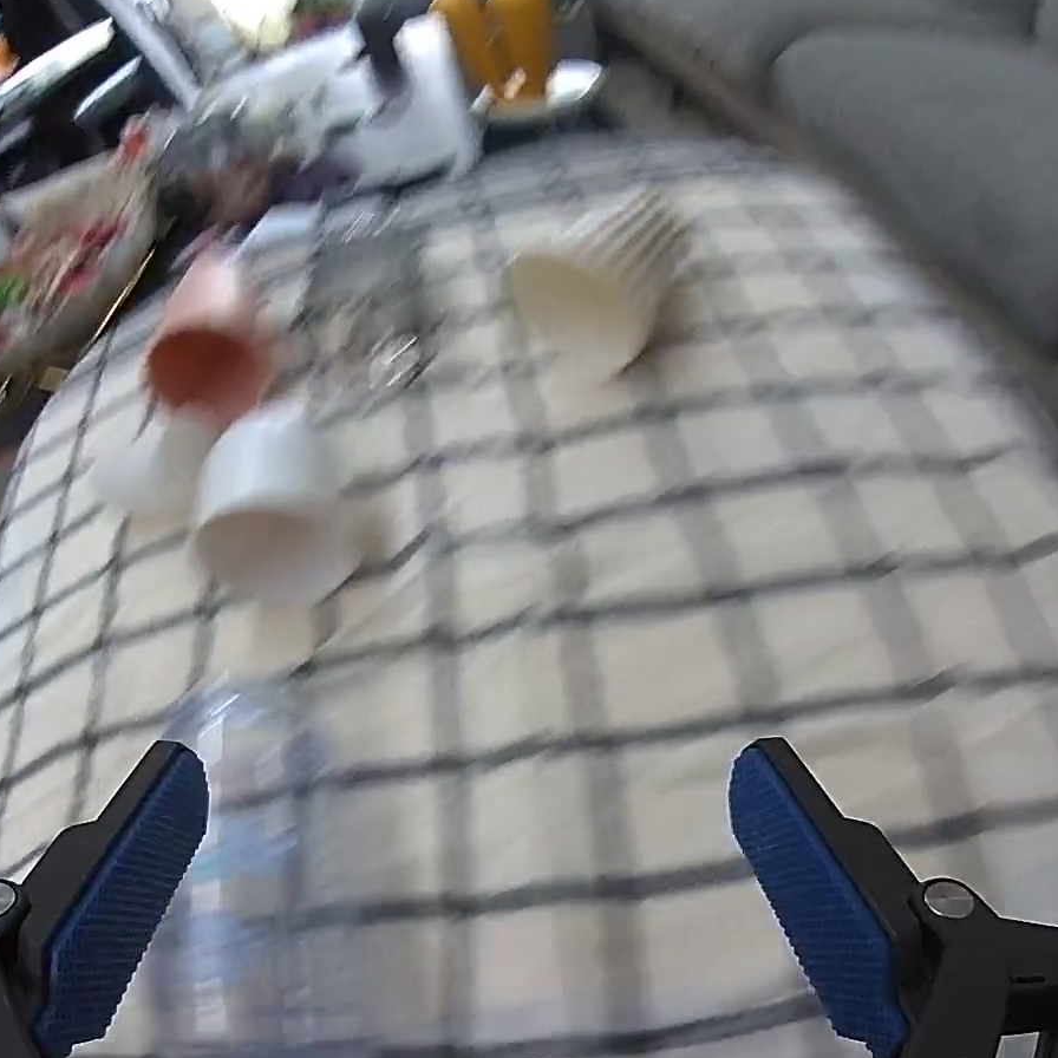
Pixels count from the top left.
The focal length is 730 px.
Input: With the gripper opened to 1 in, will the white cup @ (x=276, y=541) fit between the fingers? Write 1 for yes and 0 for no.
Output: 0
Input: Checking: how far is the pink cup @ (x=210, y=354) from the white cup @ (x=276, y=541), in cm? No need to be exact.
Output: 17 cm
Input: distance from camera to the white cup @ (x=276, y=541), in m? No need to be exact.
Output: 0.28 m
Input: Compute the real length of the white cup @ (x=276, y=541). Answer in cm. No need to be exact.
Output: 8 cm
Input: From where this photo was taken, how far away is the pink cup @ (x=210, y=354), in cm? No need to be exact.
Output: 39 cm
